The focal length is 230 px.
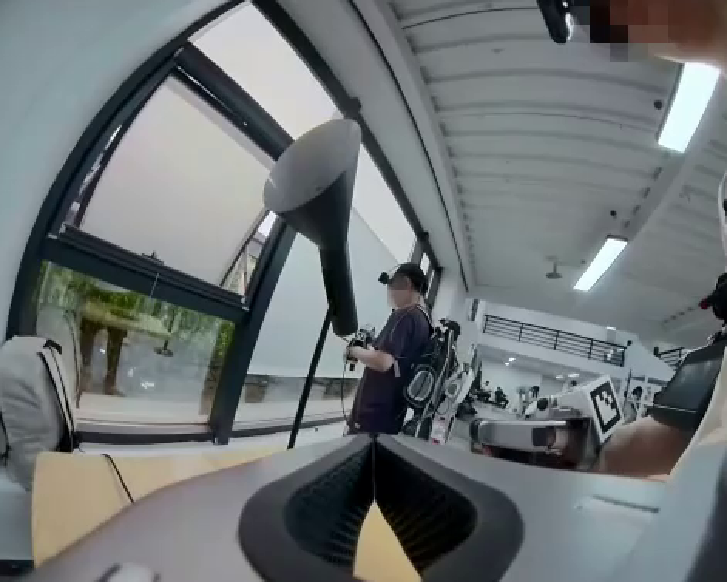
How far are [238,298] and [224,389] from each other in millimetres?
447

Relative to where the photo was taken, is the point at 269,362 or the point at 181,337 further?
the point at 269,362

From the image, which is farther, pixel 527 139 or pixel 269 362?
pixel 527 139

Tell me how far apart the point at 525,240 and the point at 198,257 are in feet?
10.839

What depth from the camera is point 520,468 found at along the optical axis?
0.182 feet

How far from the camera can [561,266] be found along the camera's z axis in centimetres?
270.2

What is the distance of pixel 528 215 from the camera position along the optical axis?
7.275ft

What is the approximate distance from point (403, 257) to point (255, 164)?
1813 mm

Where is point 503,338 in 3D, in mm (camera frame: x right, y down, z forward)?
(2688, 862, 3962)

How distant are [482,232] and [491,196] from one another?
696mm

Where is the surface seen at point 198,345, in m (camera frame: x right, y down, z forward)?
(-0.798, 0.241, 0.967)

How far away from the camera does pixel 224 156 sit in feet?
3.188

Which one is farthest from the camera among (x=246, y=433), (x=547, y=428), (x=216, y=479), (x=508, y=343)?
(x=508, y=343)

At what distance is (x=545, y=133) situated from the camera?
134.3 centimetres

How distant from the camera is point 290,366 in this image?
1.398 metres

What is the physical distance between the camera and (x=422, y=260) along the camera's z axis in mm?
2976

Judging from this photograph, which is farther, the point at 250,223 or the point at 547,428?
the point at 250,223

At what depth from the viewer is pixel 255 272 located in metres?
1.064

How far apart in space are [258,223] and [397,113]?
1195 millimetres

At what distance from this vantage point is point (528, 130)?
1394mm

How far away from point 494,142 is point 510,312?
334.6 cm

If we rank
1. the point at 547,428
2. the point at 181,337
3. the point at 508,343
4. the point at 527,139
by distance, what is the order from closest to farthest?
1. the point at 547,428
2. the point at 181,337
3. the point at 527,139
4. the point at 508,343

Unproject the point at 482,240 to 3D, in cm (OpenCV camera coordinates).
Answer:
(162.7, -73.4, 300.5)
